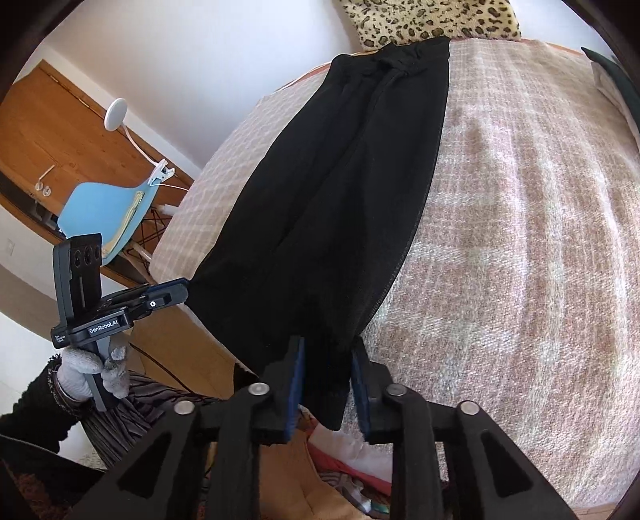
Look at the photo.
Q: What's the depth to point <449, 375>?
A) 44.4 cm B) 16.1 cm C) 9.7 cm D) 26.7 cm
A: C)
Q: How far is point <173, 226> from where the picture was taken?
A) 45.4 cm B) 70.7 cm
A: A)
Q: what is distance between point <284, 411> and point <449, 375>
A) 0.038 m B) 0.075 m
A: B)
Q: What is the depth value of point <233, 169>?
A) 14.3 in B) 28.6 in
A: A)
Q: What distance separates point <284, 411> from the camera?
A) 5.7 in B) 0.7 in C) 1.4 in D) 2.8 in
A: D)
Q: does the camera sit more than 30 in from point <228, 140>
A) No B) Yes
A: A)
